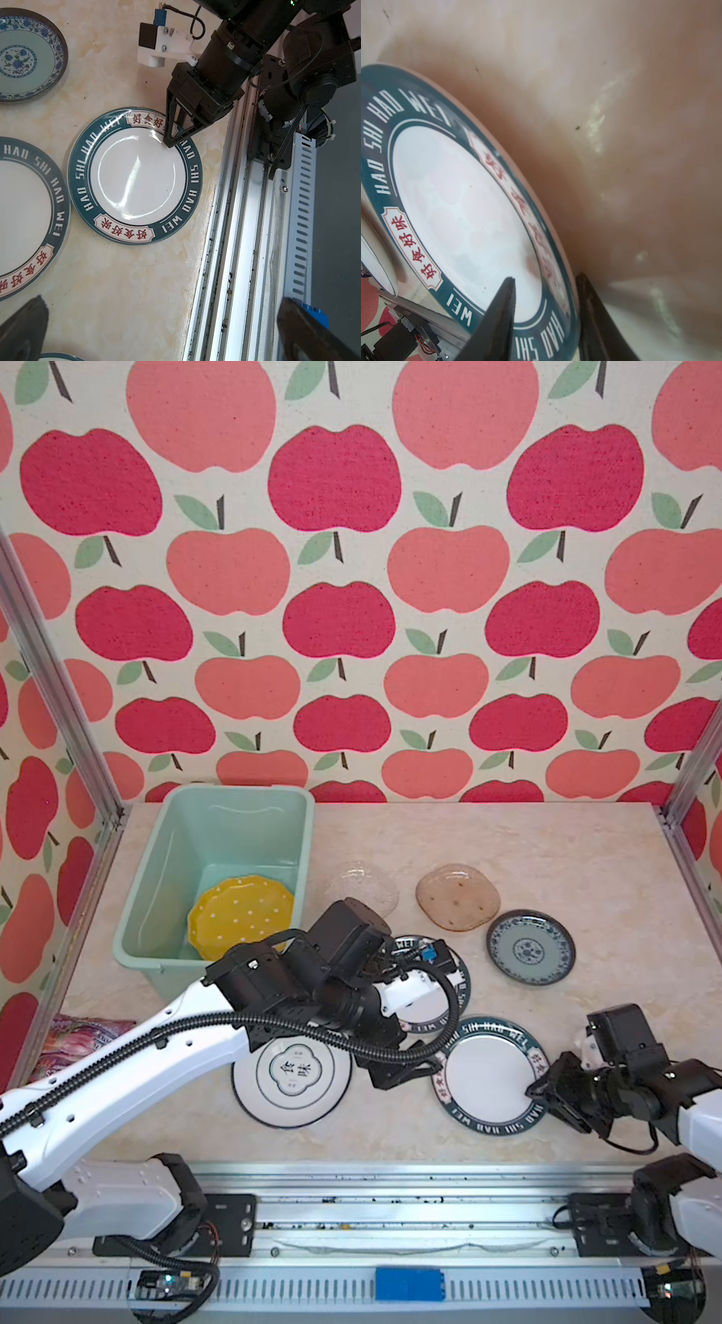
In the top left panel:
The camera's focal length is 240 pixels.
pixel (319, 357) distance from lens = 7.6 cm
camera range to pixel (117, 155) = 33.3 cm
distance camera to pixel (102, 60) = 36.7 cm
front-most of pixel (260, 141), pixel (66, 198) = pixel (66, 198)
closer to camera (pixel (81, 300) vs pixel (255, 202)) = pixel (81, 300)
